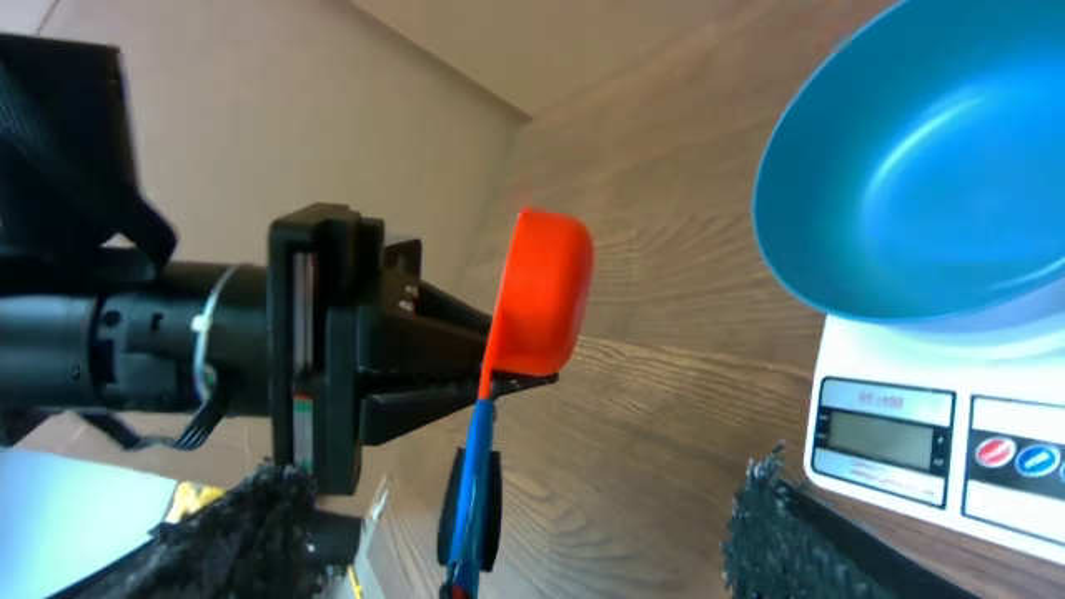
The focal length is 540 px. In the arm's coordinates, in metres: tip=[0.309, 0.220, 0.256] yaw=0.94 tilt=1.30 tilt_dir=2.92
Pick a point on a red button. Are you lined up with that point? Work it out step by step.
Red button: pixel (995, 450)
Where the gripper would land if lowered straight down: below the image
Error right in the image ≈ 0.011 m
Error up in the image ≈ 0.063 m
Image right, in the arm's axes = (cos(yaw), sin(yaw)) = (cos(0.94), sin(0.94)) = (0.590, 0.808)
Image up, in the arm's axes = (-sin(yaw), cos(yaw)) = (-0.808, 0.590)
Move = error right × image right + error up × image up = 0.011 × (0.590, 0.808) + 0.063 × (-0.808, 0.590) = (-0.044, 0.046) m
New position = tip + move = (0.309, 0.220) + (-0.044, 0.046) = (0.265, 0.266) m
Length of the move = √((-0.044)² + 0.046²) = 0.064 m
Lined up (within 0.02 m)? 0.064 ≥ 0.02, so no
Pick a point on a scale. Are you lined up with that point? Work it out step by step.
Scale: pixel (937, 431)
Where the gripper would land if lowered straight down: below the image
Error right in the image ≈ -0.007 m
Error up in the image ≈ 0.077 m
Image right, in the arm's axes = (cos(yaw), sin(yaw)) = (cos(0.94), sin(0.94)) = (0.590, 0.808)
Image up, in the arm's axes = (-sin(yaw), cos(yaw)) = (-0.808, 0.590)
Move = error right × image right + error up × image up = -0.007 × (0.590, 0.808) + 0.077 × (-0.808, 0.590) = (-0.066, 0.040) m
New position = tip + move = (0.309, 0.220) + (-0.066, 0.040) = (0.243, 0.260) m
Length of the move = √((-0.066)² + 0.040²) = 0.077 m
Lined up (within 0.02 m)? 0.077 ≥ 0.02, so no
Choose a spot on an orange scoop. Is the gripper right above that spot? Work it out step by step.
Orange scoop: pixel (544, 282)
Where the gripper would land if lowered straight down: below the image
Error right in the image ≈ -0.024 m
Error up in the image ≈ 0.075 m
Image right, in the arm's axes = (cos(yaw), sin(yaw)) = (cos(0.94), sin(0.94)) = (0.590, 0.808)
Image up, in the arm's axes = (-sin(yaw), cos(yaw)) = (-0.808, 0.590)
Move = error right × image right + error up × image up = -0.024 × (0.590, 0.808) + 0.075 × (-0.808, 0.590) = (-0.075, 0.025) m
New position = tip + move = (0.309, 0.220) + (-0.075, 0.025) = (0.234, 0.245) m
Length of the move = √((-0.075)² + 0.025²) = 0.079 m
Lined up (within 0.02 m)? 0.079 ≥ 0.02, so no
